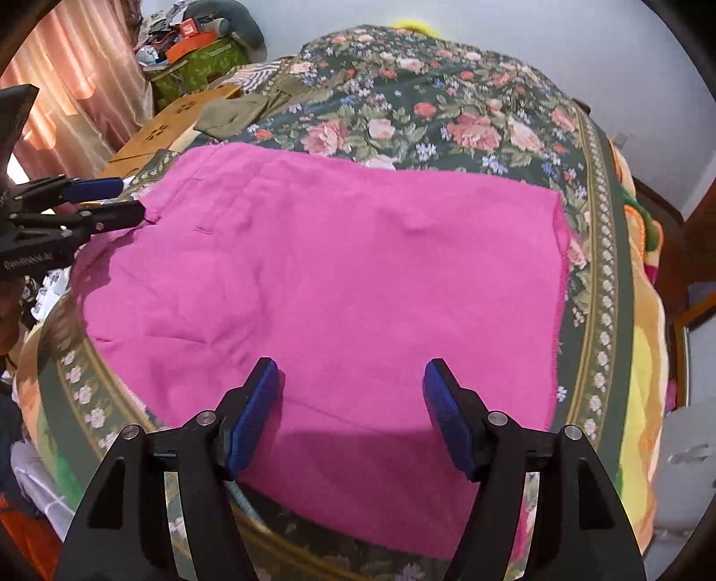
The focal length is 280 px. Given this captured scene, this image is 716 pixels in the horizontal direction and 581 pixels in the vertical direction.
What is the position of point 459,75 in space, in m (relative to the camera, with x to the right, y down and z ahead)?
(0.211, -0.429, 0.377)

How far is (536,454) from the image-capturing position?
0.057m

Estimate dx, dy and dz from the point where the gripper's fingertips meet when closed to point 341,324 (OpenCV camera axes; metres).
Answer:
(-0.006, -0.023, 0.006)

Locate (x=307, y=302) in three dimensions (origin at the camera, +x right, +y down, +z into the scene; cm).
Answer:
(-2.2, 0.3, 14.1)

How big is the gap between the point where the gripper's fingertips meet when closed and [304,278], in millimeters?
57

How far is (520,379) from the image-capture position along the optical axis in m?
0.104

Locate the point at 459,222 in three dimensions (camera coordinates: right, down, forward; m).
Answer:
(0.073, -0.049, 0.171)

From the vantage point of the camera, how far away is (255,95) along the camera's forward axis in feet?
1.518

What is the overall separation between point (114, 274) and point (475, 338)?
8.64 inches

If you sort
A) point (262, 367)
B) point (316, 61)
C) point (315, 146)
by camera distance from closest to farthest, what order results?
point (262, 367), point (315, 146), point (316, 61)

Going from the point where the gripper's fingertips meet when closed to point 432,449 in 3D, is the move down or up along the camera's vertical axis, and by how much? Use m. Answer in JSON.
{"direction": "down", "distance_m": 0.025}

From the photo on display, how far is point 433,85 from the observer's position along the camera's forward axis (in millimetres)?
288

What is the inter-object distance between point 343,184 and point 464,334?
136 mm

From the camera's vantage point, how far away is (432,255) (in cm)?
15.8

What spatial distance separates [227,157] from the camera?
19.6 cm

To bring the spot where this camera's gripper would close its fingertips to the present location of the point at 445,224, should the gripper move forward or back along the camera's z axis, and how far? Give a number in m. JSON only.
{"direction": "forward", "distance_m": 0.041}

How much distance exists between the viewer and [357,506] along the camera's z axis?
3.34 inches

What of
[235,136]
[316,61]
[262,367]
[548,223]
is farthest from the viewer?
[316,61]

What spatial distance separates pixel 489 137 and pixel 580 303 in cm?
20.5

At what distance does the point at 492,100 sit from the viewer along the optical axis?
0.829ft

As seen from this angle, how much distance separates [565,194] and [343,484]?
0.318 metres

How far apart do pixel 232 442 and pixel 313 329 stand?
7.4 centimetres

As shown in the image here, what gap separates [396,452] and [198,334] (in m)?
0.106

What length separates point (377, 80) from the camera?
0.288 meters

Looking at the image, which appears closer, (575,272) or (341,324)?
(341,324)

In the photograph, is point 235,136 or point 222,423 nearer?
point 222,423

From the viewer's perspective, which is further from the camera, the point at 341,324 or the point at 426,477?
the point at 341,324
